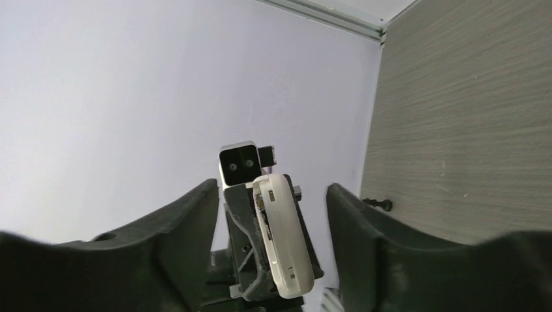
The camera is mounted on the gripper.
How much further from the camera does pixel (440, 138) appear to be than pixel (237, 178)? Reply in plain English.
Roughly 7.2 in farther from the camera.

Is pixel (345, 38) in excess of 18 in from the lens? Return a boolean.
true

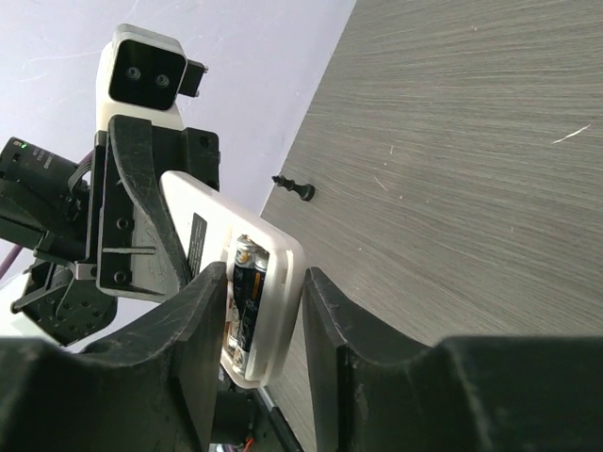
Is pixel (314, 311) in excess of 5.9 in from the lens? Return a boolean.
false

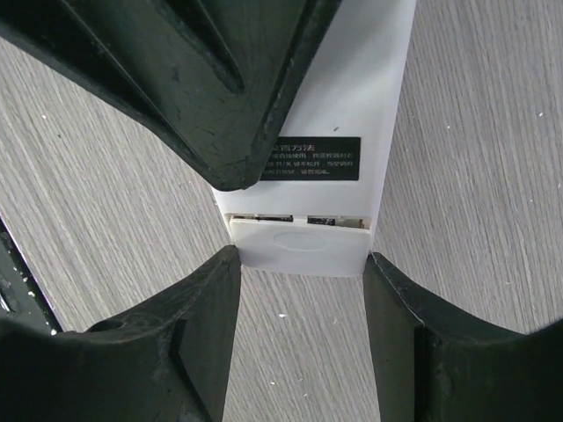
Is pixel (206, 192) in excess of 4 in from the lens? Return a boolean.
true

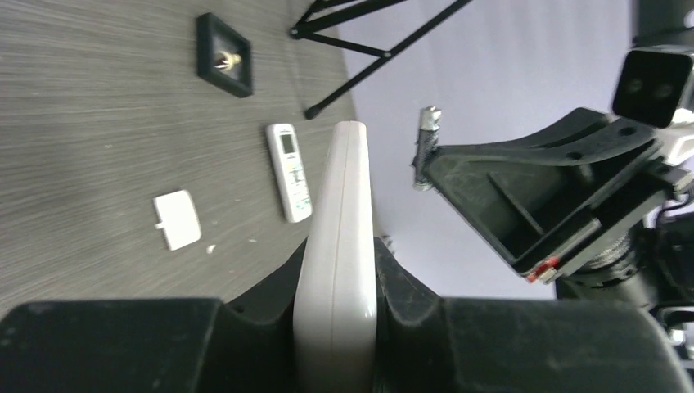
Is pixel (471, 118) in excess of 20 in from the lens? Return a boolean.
true

